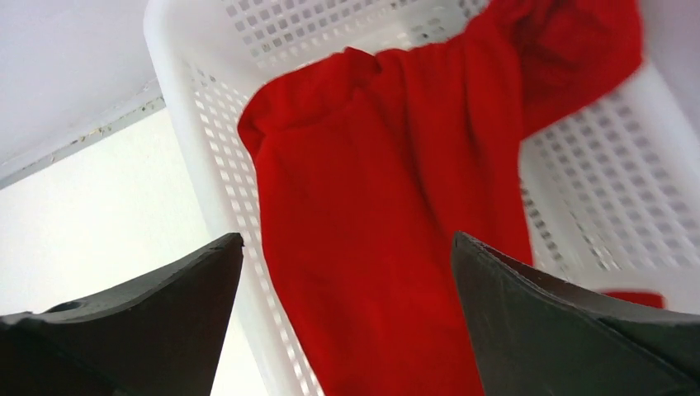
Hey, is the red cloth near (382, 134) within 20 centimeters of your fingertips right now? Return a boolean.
true

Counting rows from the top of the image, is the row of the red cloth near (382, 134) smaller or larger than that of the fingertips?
smaller

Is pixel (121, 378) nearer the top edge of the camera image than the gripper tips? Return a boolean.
false

